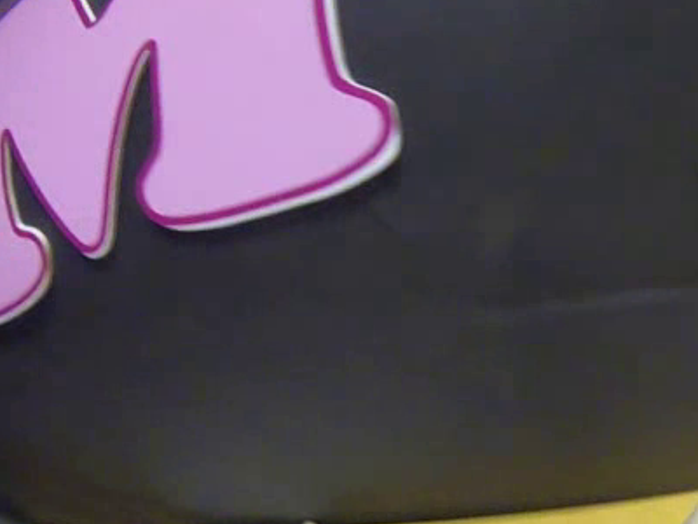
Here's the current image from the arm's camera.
How far is pixel (372,458) from where the picture was taken? (in inches) Answer: Approx. 15.2 inches
How far is pixel (601,468) from where the picture was taken? (in inches) Answer: Approx. 13.1 inches
How far is pixel (414,512) from where the picture was taken? (in inches) Answer: Approx. 16.4 inches
How far is pixel (414,435) from where the picture was taken? (in inches) Answer: Approx. 14.3 inches
How far is pixel (634,358) from where the picture was taken? (in inches) Answer: Approx. 11.1 inches
How far is pixel (248,75) from where the picture was taken? (in inches) Answer: Approx. 11.0 inches
depth of pixel (655,425)
(in inches) Answer: Approx. 11.8 inches
Between pixel (601,468) and pixel (414,435), what's the distance? (in inches) Answer: Approx. 5.4 inches
